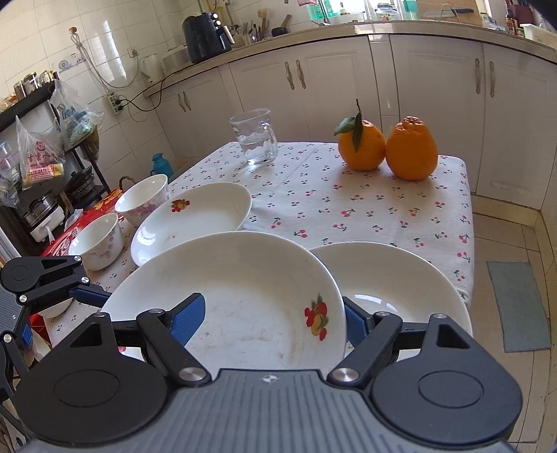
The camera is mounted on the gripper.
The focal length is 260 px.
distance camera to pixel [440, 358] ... 55 mm
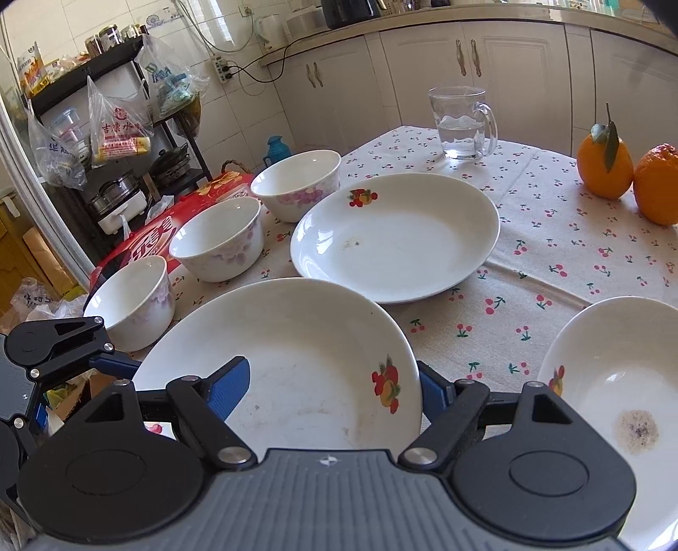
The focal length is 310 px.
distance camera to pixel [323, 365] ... 162 mm
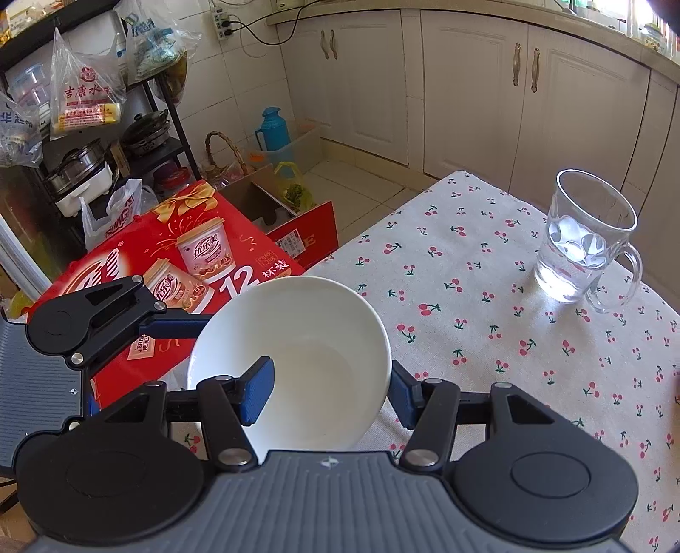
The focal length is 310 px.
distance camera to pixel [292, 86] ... 1421 mm
